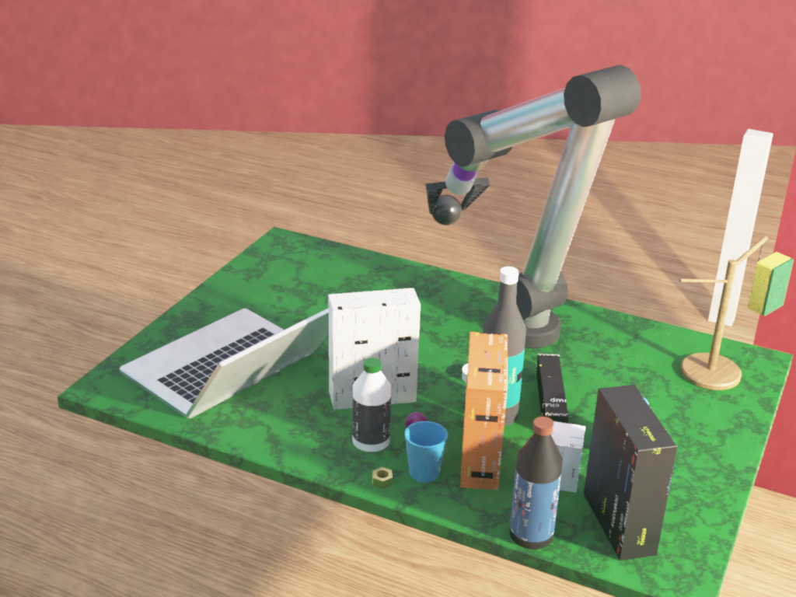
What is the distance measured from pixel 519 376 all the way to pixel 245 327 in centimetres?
60.1

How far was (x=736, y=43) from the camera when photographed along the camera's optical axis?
16.492ft

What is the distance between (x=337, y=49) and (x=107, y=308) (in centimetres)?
180.2

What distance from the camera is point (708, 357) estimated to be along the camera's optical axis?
2237mm

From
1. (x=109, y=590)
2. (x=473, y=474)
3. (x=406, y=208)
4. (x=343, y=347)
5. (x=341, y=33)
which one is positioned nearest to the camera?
(x=473, y=474)

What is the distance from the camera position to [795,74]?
200.56 inches

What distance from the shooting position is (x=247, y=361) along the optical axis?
1.970m

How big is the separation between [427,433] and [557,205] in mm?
499

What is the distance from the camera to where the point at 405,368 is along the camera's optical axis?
6.766ft

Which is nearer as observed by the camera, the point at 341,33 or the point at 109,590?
the point at 109,590

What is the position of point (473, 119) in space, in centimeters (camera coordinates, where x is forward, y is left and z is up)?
(212.0, -14.2, 33.6)

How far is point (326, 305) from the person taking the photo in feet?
7.865

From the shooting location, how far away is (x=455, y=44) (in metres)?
5.043

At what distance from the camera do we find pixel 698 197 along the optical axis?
475.8cm

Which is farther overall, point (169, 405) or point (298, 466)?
point (169, 405)

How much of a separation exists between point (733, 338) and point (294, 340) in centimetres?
219.0

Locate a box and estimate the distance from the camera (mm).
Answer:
[484, 410], 1815 mm

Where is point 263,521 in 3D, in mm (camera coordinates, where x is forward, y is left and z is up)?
(2972, 352, -585)
